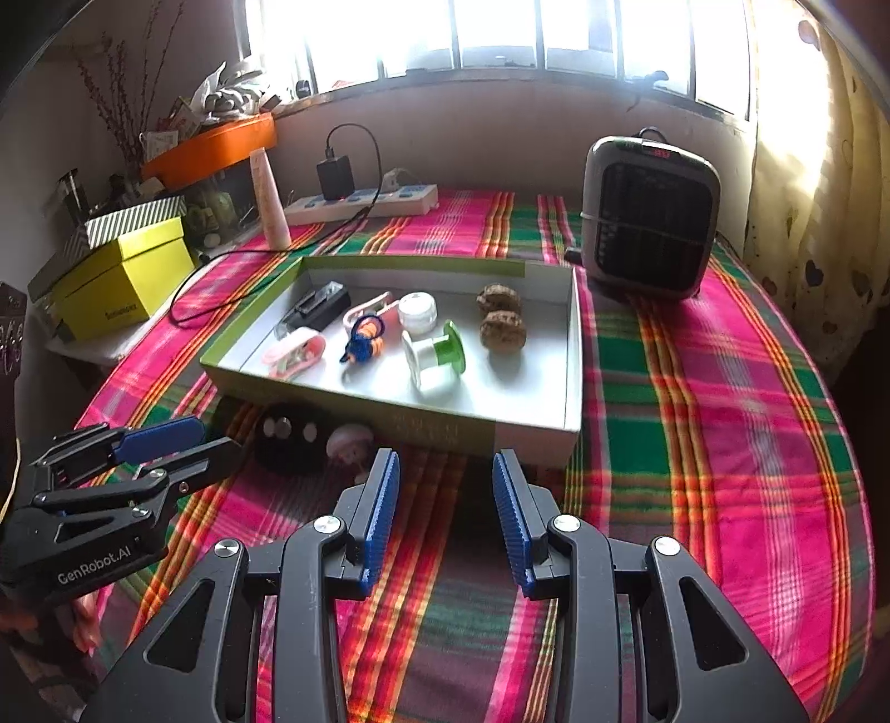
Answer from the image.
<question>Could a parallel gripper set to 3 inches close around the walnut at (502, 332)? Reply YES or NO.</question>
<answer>YES</answer>
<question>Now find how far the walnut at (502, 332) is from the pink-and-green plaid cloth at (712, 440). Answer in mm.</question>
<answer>about 152 millimeters</answer>
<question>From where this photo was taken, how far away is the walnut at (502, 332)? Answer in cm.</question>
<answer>about 21.0 centimeters</answer>
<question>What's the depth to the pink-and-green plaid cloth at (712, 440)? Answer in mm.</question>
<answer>about 157 millimeters</answer>
